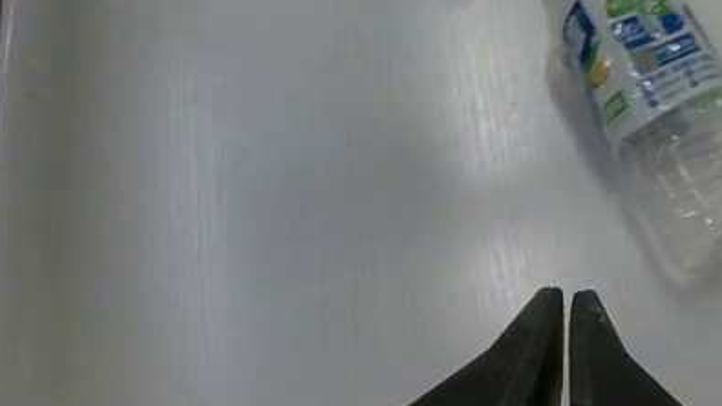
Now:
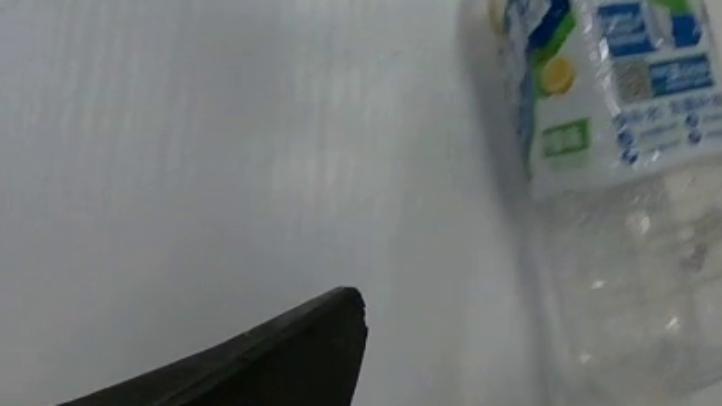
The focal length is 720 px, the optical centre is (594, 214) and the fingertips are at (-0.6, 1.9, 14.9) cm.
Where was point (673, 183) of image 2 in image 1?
[688, 114]
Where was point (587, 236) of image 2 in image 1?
[646, 165]
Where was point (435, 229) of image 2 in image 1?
[562, 201]
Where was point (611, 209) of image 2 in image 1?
[654, 140]
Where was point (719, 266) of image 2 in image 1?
out of view
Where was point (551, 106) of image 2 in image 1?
[601, 92]
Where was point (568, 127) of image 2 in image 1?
[613, 99]
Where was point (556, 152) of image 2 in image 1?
[612, 117]
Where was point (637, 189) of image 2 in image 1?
[665, 122]
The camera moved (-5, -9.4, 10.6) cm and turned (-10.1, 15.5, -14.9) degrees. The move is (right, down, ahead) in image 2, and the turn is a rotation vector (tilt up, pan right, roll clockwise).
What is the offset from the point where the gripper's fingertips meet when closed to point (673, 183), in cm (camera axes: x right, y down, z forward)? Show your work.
In image 1: (688, 114)
Lens distortion: small
With the camera's turn undone = (688, 114) rotated by (10.1, -15.5, 14.9) degrees = (534, -15)
Shift in y = -15 - 183 = -198 px
Pixels from centre = -15 - 214 = -229 px
Depth = (focal length · move down - pixels from centre · move ahead) / shift = (720 · (-9.4) - (-229) · 10.6) / (-198) = (-6768 - (-2427.4)) / (-198) = -4340.6 / (-198) = 21.9 cm
Right of the camera = (x - centre x) · depth / focal length = (673 - 594) · 21.9 / 720 = 2.4 cm
Down from the camera = (y - centre y) · depth / focal length = (183 - 214) · 21.9 / 720 = -0.9 cm
From the fingertips = (right, down, depth) - fingertips = (2.4, -0.9, 21.9) - (-0.6, 1.9, 14.9) = (3.0, -2.8, 7.0) cm
Would the fingertips close on that exact spot? no
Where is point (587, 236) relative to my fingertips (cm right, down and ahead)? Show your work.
In image 1: (646, 165)
Lens distortion: small
With the camera's turn undone = (646, 165) rotated by (10.1, -15.5, 14.9) degrees = (478, 23)
Shift in y = 23 - 236 = -213 px
Pixels from centre = 23 - 214 = -191 px
Depth = (focal length · move down - pixels from centre · move ahead) / shift = (720 · (-9.4) - (-191) · 10.6) / (-213) = (-6768 - (-2024.6)) / (-213) = -4743.4 / (-213) = 22.3 cm
Right of the camera = (x - centre x) · depth / focal length = (587 - 594) · 22.3 / 720 = -0.2 cm
Down from the camera = (y - centre y) · depth / focal length = (236 - 214) · 22.3 / 720 = 0.7 cm
From the fingertips = (right, down, depth) - fingertips = (-0.2, 0.7, 22.3) - (-0.6, 1.9, 14.9) = (0.4, -1.2, 7.4) cm
Would the fingertips close on that exact spot? no
